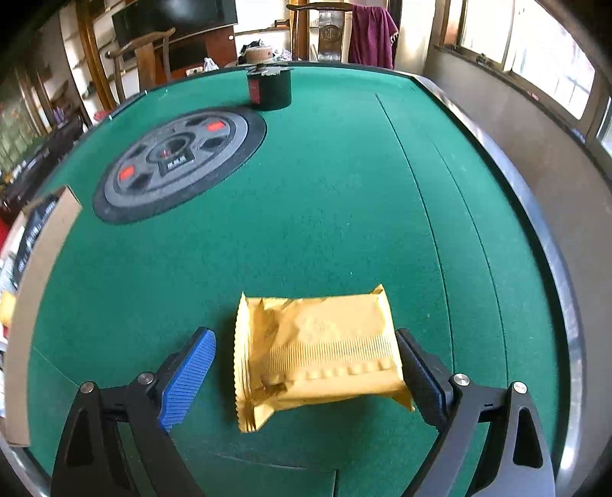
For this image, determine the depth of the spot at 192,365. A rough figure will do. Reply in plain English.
From where the picture was taken, the spot at 192,365 is about 82 millimetres away.
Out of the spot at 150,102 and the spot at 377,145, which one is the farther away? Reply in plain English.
As for the spot at 150,102 and the spot at 377,145, the farther away is the spot at 150,102.
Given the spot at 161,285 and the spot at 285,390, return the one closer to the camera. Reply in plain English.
Of the spot at 161,285 and the spot at 285,390, the lower depth value goes to the spot at 285,390.
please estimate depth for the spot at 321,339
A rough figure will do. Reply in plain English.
The spot at 321,339 has a depth from the camera of 96 millimetres.
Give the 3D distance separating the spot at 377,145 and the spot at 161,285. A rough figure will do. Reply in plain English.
The distance of the spot at 377,145 from the spot at 161,285 is about 240 millimetres.
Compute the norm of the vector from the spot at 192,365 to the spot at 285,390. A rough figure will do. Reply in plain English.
The estimated distance from the spot at 285,390 to the spot at 192,365 is 40 millimetres.
